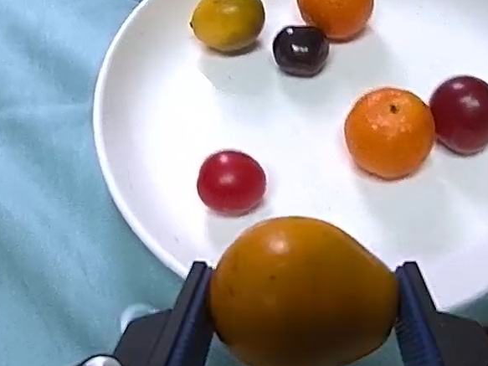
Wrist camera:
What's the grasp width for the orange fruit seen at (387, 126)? 4.3 centimetres.
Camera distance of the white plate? 27.7 centimetres.
